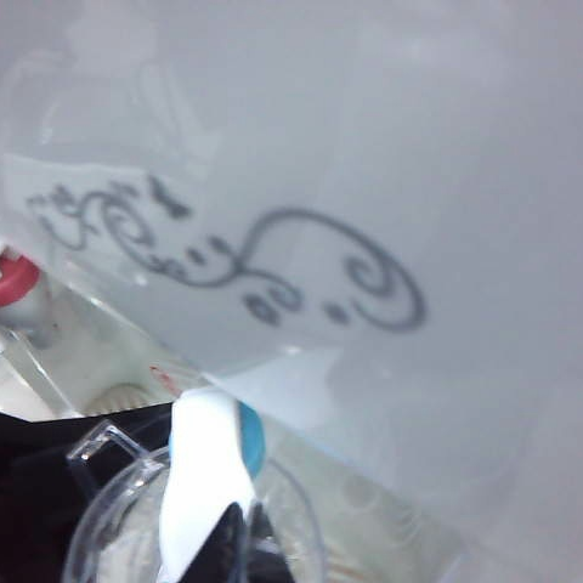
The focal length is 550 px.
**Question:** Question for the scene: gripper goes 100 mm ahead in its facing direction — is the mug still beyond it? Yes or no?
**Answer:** No.

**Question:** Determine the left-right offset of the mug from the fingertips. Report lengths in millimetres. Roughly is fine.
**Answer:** Left by 51 mm.

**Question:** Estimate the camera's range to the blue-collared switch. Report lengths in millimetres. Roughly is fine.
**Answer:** Roughly 116 mm.

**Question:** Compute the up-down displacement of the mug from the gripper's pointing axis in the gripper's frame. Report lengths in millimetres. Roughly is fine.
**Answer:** Down by 95 mm.

